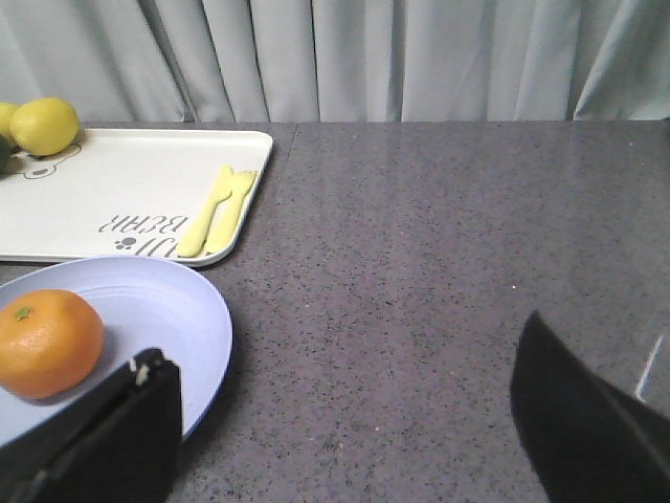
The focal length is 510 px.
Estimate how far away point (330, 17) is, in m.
0.63
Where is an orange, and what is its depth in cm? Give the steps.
Pixel: (52, 332)
Endpoints: (51, 289), (51, 395)
Size in the image = 395 - 289 = 106 px
Actual size ≈ 7.0 cm
Depth = focal length × actual size / size in the image = 510 × 7.0 / 106 = 33.7 cm
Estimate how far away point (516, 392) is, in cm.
11.4
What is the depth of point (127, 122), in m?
0.74
